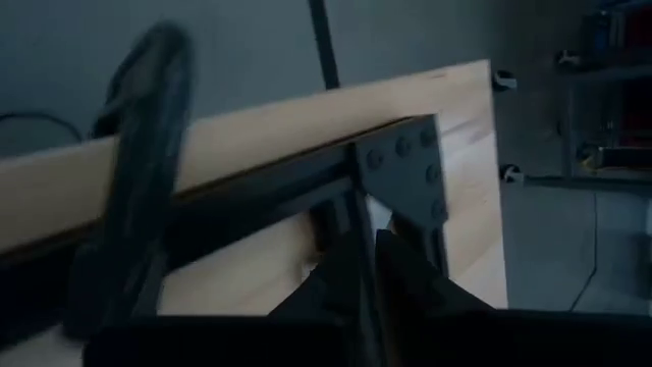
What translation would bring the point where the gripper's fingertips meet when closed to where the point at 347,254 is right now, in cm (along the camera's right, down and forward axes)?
(-0.6, -0.1, -2.6)

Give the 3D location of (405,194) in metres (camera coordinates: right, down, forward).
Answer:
(0.039, 0.005, 0.170)

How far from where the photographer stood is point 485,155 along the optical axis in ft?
0.873

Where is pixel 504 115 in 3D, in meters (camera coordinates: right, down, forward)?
(1.069, -0.424, 2.010)

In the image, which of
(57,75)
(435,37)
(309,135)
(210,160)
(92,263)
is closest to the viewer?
(92,263)

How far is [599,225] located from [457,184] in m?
3.402

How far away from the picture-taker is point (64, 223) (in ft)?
0.327

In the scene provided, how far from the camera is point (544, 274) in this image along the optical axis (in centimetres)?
222.0

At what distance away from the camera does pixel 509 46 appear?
2.033 meters

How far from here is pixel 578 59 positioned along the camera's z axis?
239.3 cm

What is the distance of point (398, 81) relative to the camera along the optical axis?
0.196m

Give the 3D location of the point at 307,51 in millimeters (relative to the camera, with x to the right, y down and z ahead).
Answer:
(-78, -473, 1172)

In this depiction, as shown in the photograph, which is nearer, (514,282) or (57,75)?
(57,75)

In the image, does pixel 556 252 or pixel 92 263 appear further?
pixel 556 252

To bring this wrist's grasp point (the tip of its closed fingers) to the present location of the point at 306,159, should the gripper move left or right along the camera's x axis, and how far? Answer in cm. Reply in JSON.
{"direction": "left", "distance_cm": 2.0}

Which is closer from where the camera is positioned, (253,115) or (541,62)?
(253,115)

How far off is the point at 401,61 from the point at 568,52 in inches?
71.98

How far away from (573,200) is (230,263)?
10.081 feet

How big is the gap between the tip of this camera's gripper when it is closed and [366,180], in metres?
0.051

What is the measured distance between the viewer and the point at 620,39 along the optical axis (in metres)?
2.384

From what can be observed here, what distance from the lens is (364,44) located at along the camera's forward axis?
1.308 m

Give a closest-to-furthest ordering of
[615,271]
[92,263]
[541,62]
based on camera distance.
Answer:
1. [92,263]
2. [541,62]
3. [615,271]

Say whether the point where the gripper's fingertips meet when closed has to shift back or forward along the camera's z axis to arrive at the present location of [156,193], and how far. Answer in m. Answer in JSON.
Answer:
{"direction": "back", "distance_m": 0.018}

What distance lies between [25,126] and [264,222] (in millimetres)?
882

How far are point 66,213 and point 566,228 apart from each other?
9.937 feet

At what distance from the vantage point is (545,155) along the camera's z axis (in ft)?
7.926
